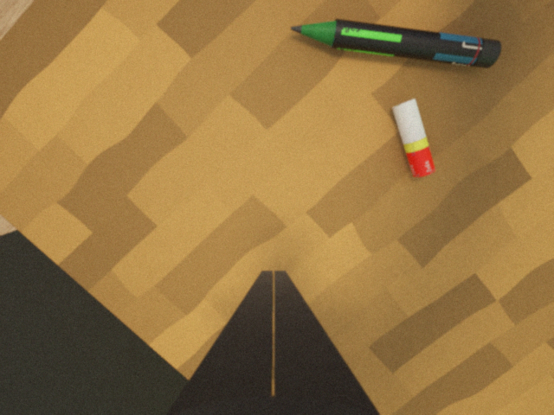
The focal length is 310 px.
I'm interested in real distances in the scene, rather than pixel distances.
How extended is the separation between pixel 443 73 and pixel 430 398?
257 mm

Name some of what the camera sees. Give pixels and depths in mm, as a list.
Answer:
- battery (414, 138): 200 mm
- marker (404, 42): 185 mm

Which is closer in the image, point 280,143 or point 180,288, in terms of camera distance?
point 280,143

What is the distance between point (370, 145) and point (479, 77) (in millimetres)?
83

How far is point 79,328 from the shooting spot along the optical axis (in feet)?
1.561

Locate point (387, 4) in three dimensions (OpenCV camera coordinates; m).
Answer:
(0.070, -0.128, 0.195)

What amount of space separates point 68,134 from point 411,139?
0.229 meters

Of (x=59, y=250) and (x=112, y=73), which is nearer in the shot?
(x=112, y=73)

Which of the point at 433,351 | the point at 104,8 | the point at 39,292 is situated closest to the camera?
the point at 104,8

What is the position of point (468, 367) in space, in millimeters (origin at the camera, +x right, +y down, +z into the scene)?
(158, 132, 254)

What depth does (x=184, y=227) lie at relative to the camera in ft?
0.739

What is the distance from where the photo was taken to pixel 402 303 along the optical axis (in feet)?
0.790

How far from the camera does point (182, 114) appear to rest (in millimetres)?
208

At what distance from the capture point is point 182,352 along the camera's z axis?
0.248 m

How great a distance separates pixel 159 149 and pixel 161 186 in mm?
26

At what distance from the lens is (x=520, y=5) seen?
0.196 m

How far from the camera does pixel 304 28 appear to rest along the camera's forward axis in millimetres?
187

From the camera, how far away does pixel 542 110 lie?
0.690ft
